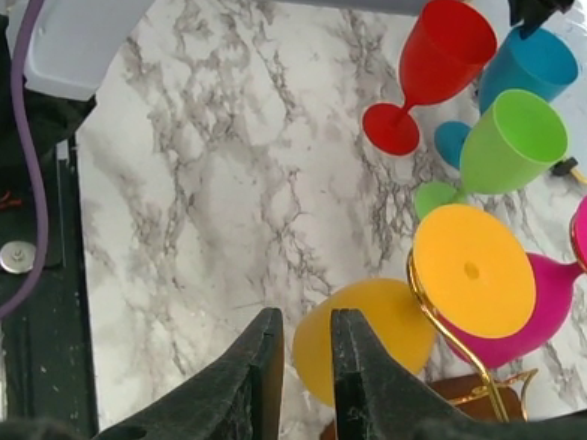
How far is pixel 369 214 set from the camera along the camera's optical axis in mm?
641

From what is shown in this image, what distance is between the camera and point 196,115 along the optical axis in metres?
0.637

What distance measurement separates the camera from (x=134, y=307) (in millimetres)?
523

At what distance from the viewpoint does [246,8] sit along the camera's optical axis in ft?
2.398

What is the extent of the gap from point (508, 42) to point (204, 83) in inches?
12.71

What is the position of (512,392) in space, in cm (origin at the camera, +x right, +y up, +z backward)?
(22.3, -17.6, -57.8)

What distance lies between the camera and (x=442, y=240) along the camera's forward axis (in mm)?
300

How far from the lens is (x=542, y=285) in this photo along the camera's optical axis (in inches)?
15.73

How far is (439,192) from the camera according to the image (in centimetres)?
68.2

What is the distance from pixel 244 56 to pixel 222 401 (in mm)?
646

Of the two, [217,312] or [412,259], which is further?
[217,312]

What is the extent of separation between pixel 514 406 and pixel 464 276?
34.0 cm

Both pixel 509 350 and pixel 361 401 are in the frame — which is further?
pixel 509 350

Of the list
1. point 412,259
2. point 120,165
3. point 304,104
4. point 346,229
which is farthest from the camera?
point 304,104

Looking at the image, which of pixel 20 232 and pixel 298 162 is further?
pixel 298 162

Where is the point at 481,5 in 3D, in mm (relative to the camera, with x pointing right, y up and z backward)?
(252, 288, -783)

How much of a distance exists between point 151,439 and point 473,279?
254mm

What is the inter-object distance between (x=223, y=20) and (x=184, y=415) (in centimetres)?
68.5

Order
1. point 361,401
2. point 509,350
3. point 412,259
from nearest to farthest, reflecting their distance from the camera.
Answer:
1. point 361,401
2. point 412,259
3. point 509,350

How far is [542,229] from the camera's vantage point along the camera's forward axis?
707 mm

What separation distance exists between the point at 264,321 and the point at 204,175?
482 mm

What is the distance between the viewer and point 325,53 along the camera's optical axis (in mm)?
736

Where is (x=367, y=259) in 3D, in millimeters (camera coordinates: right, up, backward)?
(78, -42, -614)
